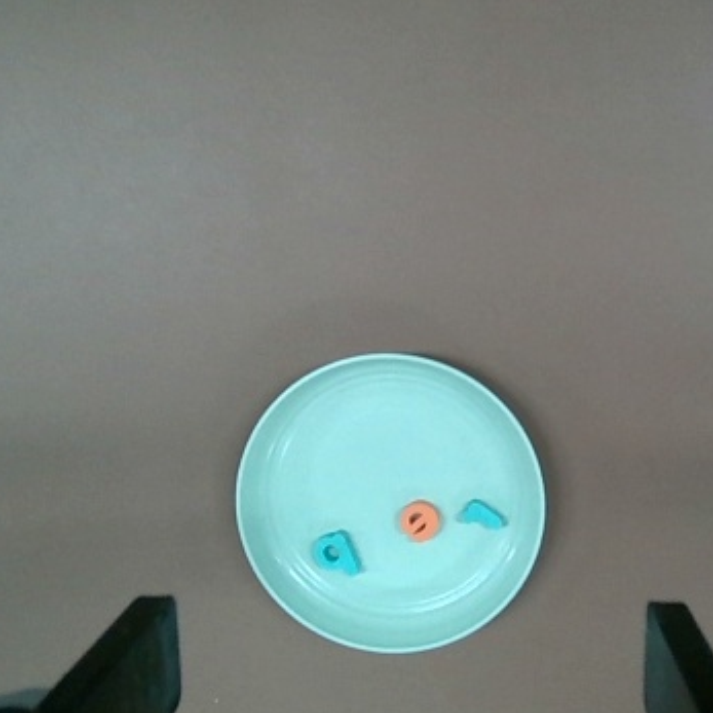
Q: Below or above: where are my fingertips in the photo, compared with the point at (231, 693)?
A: above
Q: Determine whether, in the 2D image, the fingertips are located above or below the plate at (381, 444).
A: below
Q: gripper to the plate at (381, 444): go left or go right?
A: left
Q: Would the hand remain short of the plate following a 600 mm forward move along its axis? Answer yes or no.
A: no
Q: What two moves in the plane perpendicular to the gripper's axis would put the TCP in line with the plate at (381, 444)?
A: left: 45 mm and down: 56 mm
